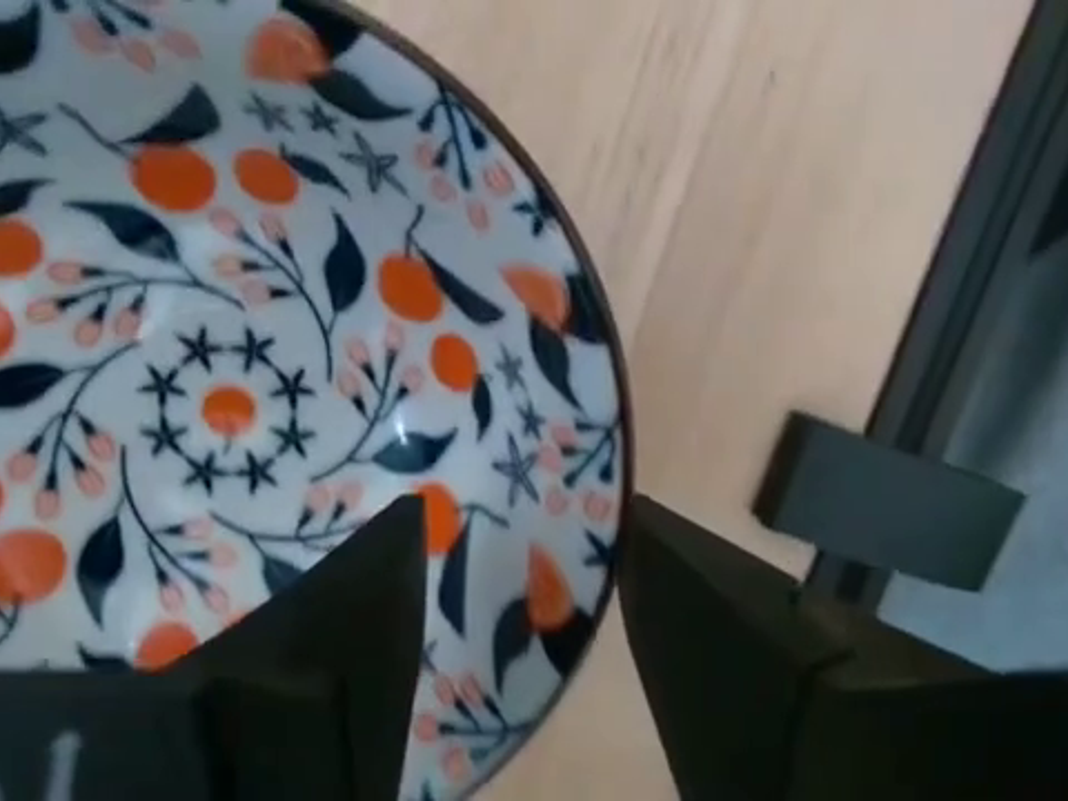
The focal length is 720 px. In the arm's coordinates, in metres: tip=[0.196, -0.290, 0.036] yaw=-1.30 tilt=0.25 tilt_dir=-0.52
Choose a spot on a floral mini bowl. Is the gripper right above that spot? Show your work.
Floral mini bowl: pixel (165, 354)
Where the gripper would land: (526, 534)
Error right in the picture ≈ -0.055 m
Error up in the picture ≈ 0.027 m
Picture right, in the arm's axes = (cos(yaw), sin(yaw)) = (cos(-1.30), sin(-1.30)) = (0.267, -0.964)
Picture up, in the arm's axes = (-sin(yaw), cos(yaw)) = (0.964, 0.267)
Move = error right · picture right + error up · picture up = -0.055 · (0.267, -0.964) + 0.027 · (0.964, 0.267) = (0.011, 0.060) m
New position = tip + move = (0.196, -0.290) + (0.011, 0.060) = (0.207, -0.230) m
Distance to move = √(0.011² + 0.060²) = 0.061 m
Lined up (within 0.02 m)? 0.061 ≥ 0.02, so no
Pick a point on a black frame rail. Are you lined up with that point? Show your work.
Black frame rail: pixel (989, 290)
Where the gripper would land: (526, 534)
Error right in the picture ≈ 0.117 m
Error up in the picture ≈ 0.036 m
Picture right, in the arm's axes = (cos(yaw), sin(yaw)) = (cos(-1.30), sin(-1.30)) = (0.267, -0.964)
Picture up, in the arm's axes = (-sin(yaw), cos(yaw)) = (0.964, 0.267)
Move = error right · picture right + error up · picture up = 0.117 · (0.267, -0.964) + 0.036 · (0.964, 0.267) = (0.066, -0.103) m
New position = tip + move = (0.196, -0.290) + (0.066, -0.103) = (0.262, -0.393) m
Distance to move = √(0.066² + (-0.103)²) = 0.122 m
Lined up (within 0.02 m)? 0.122 ≥ 0.02, so no
